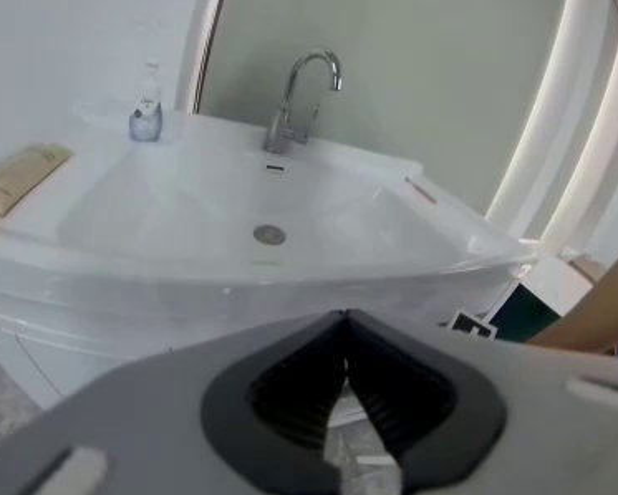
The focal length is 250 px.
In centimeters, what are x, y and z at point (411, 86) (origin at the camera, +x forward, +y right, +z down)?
(69.8, 35.3, -54.9)

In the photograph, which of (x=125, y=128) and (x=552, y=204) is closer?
(x=125, y=128)

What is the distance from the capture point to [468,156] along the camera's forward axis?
949 millimetres

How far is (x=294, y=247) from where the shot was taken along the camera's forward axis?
533 millimetres

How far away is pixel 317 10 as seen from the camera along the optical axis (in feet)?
1.666

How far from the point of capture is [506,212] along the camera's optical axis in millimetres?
1159

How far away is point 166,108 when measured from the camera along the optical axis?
489 millimetres

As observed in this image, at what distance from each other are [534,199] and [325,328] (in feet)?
5.249

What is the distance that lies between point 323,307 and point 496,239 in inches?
18.88

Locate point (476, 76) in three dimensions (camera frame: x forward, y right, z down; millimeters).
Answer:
(710, 669, -660)

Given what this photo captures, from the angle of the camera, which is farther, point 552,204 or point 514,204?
point 552,204

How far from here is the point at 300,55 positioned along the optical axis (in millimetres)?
584

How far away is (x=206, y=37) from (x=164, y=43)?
0.170 meters

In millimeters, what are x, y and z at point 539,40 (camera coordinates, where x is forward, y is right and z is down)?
(624, 1098, -934)

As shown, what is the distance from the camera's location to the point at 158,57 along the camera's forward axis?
1.359ft

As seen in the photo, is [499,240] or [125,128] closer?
[125,128]

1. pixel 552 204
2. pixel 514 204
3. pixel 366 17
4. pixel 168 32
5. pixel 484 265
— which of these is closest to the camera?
pixel 484 265

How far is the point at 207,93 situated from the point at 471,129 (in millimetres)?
1044

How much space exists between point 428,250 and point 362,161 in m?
0.345

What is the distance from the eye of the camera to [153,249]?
40.4cm

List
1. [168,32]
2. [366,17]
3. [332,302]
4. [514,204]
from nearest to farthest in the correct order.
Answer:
1. [332,302]
2. [168,32]
3. [366,17]
4. [514,204]

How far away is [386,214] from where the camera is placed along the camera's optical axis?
1.961 ft

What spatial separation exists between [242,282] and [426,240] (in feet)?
1.357
